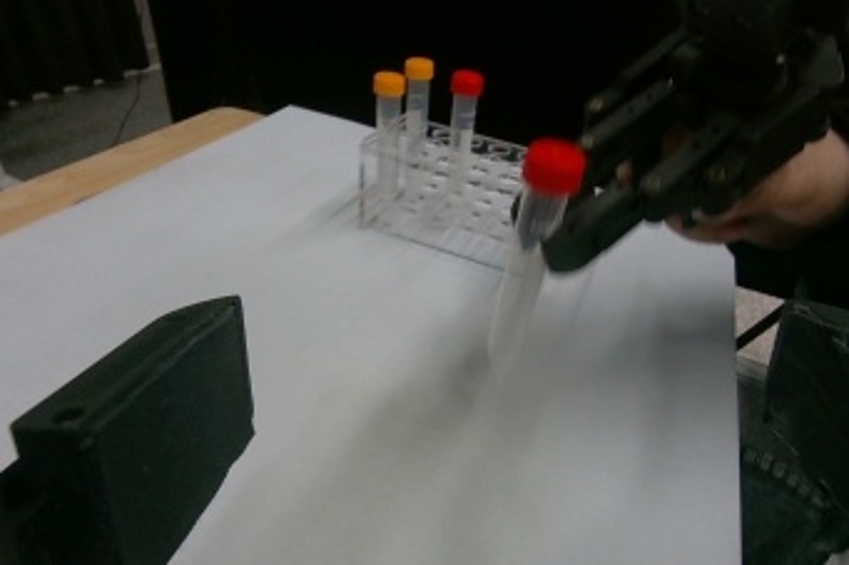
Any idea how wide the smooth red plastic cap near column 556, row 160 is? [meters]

Roughly 0.020 meters.

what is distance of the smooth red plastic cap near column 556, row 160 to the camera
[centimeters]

About 18.9 centimeters.

